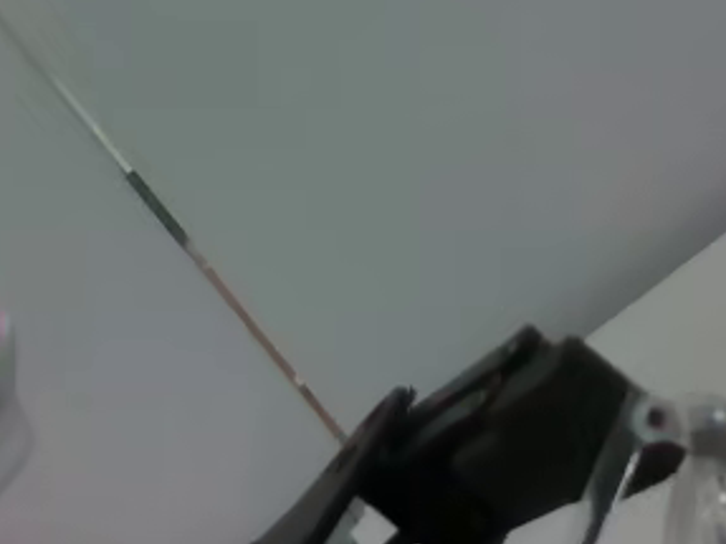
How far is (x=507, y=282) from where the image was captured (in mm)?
716

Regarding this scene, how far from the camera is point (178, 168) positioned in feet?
2.133

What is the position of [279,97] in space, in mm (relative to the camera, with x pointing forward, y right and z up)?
(654, -36, 75)

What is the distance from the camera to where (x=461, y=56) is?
675 mm

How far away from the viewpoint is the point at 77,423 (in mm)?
671

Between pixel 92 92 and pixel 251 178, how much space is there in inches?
3.14

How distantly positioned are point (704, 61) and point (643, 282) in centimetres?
10.7

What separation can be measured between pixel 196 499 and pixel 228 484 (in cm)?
1.6

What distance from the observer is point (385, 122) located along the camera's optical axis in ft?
2.208

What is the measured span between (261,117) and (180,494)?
0.580 ft

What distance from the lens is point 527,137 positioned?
69.6 cm

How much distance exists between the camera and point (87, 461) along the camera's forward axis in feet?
2.223

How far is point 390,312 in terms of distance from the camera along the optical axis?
0.701m

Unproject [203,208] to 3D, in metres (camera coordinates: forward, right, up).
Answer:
(0.659, -0.069, 0.027)

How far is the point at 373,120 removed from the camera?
0.671m

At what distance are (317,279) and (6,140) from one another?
0.500 feet

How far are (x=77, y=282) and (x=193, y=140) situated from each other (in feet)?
0.259

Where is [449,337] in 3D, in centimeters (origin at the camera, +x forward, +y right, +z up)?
(71.5, 4.0, -3.0)
